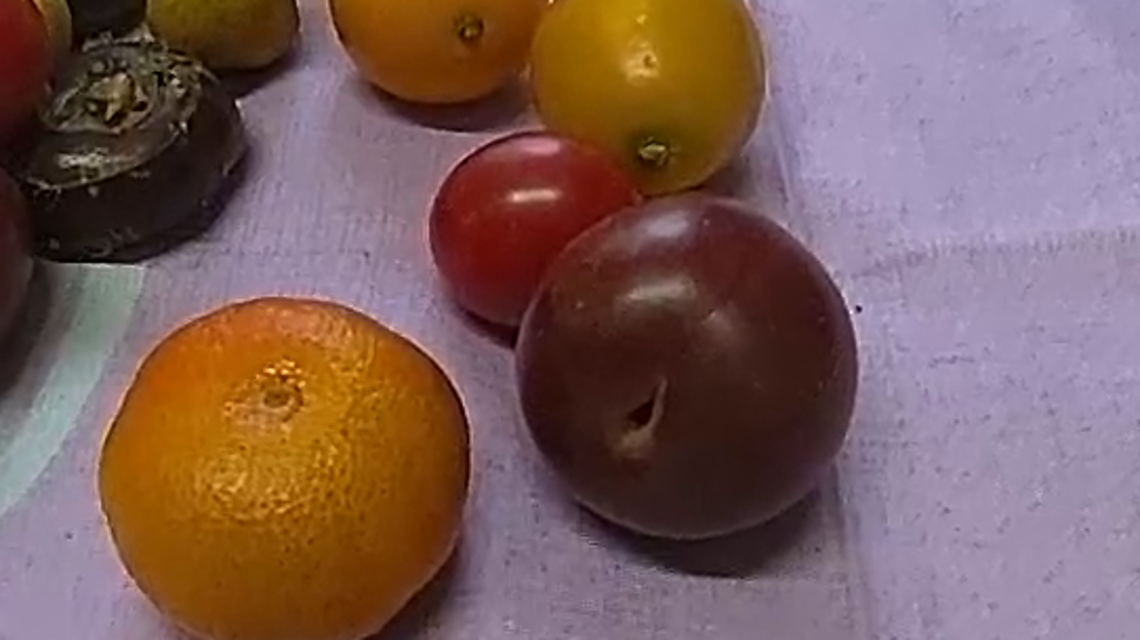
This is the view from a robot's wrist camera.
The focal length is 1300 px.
After trading the spots of the red tomato at x=516, y=198 and the dark brown fruit at x=690, y=358, which way would the red tomato at x=516, y=198 have moved in the picture, right or left?
Answer: right
Turn the image upside down: which of the red tomato at x=516, y=198 or the dark brown fruit at x=690, y=358 would now appear higher?
Answer: the dark brown fruit
In the camera view, does sliding the dark brown fruit at x=690, y=358 toward the red tomato at x=516, y=198 mean moving it right or left?
Answer: left
